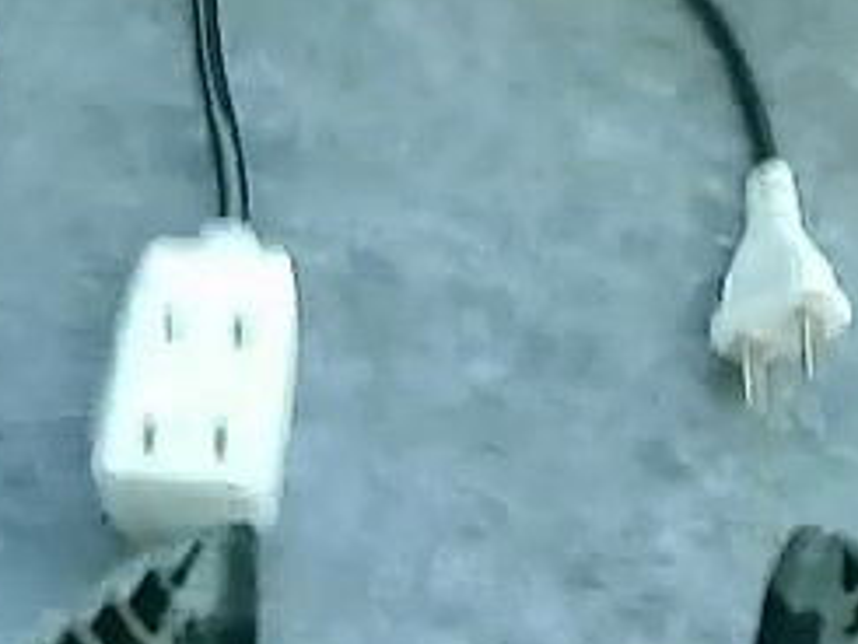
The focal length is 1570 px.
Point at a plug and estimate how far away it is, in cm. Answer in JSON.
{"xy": [779, 309], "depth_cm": 27.9}
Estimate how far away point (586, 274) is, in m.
0.301
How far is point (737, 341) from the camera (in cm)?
28.4
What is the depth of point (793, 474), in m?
0.282
